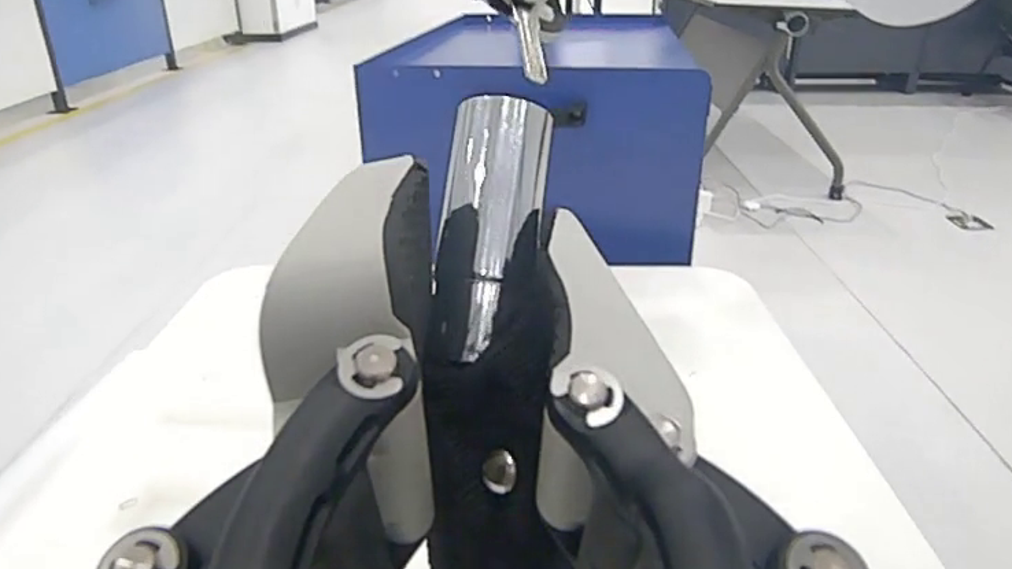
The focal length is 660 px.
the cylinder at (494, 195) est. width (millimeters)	19
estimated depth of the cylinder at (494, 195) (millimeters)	123
